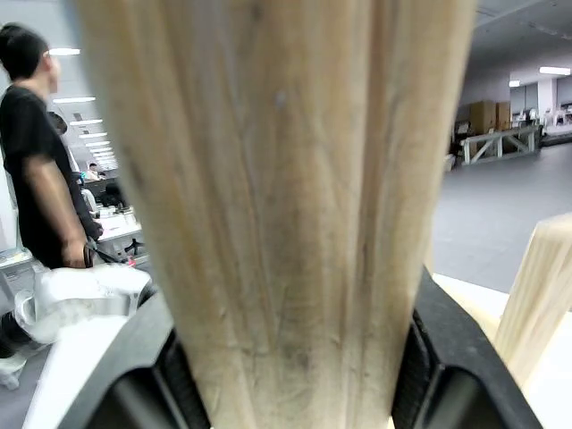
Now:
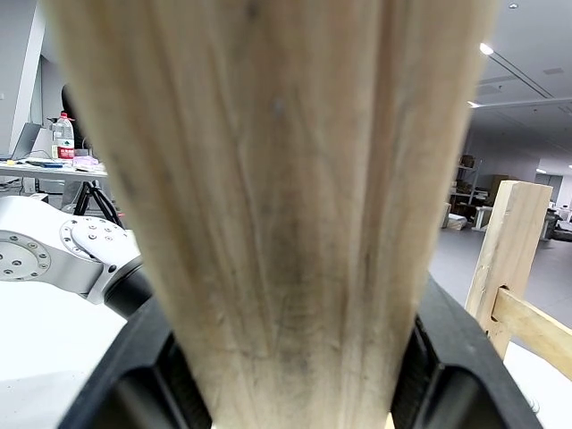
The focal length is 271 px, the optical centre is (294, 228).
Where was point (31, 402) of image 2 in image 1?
out of view
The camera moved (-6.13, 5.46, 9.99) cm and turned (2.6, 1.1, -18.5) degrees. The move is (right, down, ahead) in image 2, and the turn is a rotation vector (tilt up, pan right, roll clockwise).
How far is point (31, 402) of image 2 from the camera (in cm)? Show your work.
Same point in image 1: out of view, so can't triangulate
Depth by eye ≈ 22.8 cm
